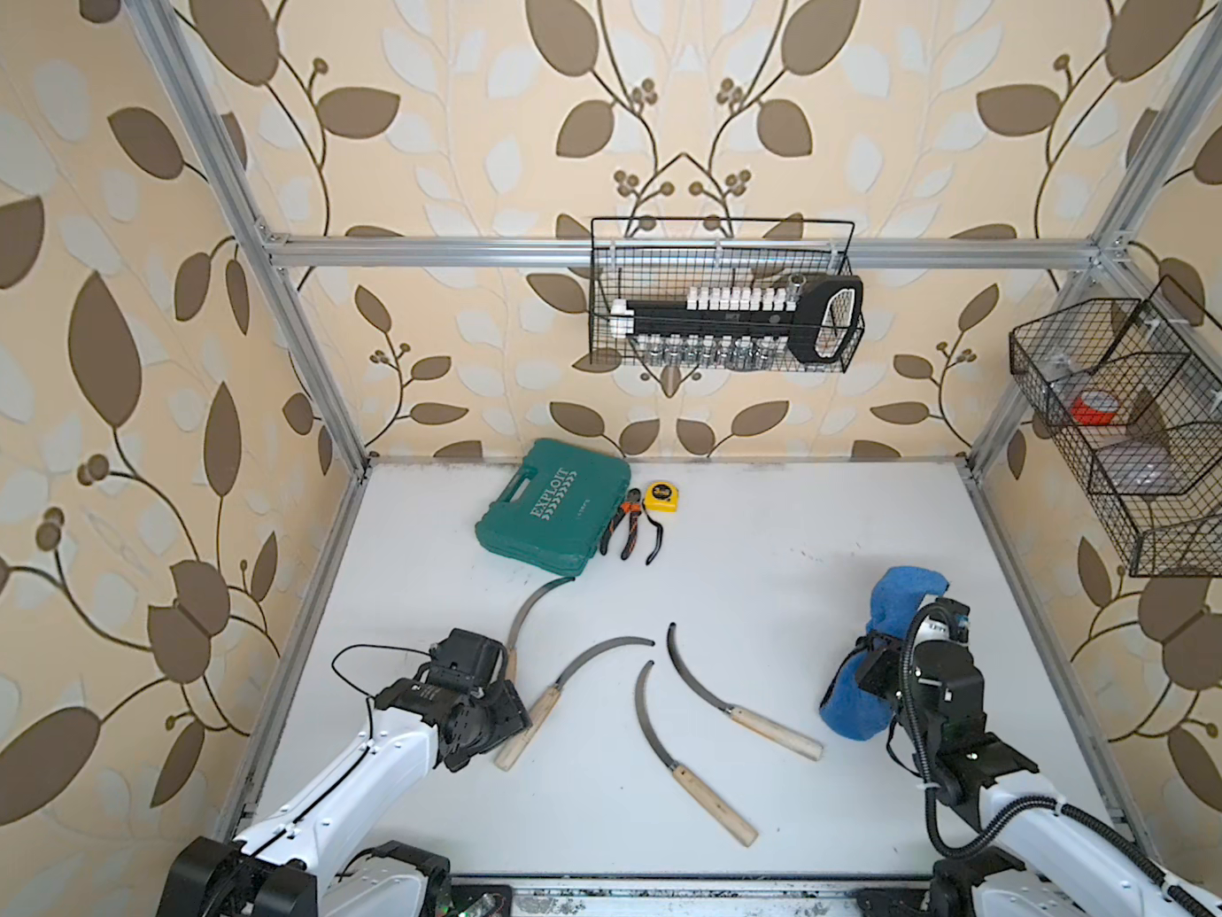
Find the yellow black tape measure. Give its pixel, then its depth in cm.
(661, 496), 115.3 cm
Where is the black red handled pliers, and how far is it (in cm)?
(634, 508), 114.5 cm
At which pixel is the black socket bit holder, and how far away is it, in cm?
(820, 318), 85.5 cm
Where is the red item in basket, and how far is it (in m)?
(1095, 406), 0.822 m
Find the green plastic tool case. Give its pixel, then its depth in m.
(554, 509), 1.091 m
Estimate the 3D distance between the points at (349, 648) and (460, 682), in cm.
17.0
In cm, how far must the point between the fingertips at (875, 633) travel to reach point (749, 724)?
21.1
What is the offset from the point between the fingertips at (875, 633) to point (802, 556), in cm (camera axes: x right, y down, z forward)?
-3.8, -9.2, 22.2
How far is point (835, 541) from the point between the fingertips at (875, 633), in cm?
26.8
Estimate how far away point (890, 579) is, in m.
0.854
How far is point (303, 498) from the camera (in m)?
1.088
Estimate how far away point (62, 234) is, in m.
0.631
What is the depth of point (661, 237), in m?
0.929
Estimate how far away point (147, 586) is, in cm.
74.3
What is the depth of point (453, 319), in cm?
104.4
